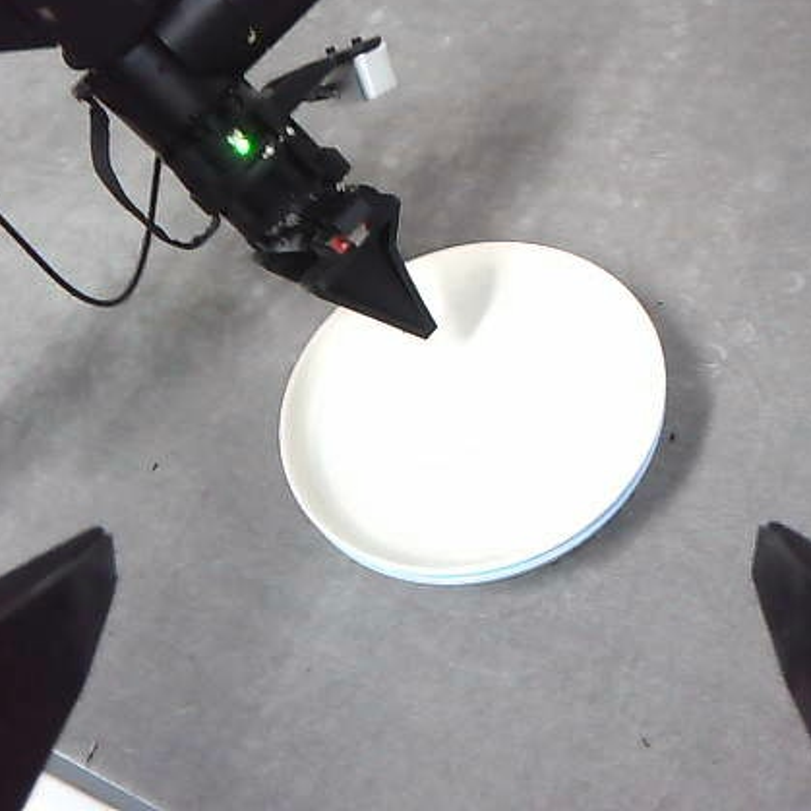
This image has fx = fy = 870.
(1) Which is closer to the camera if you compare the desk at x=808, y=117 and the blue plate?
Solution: The blue plate
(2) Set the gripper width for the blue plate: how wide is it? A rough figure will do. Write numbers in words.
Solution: Twenty centimetres
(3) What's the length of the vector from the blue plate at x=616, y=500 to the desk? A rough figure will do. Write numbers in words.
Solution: Thirty centimetres
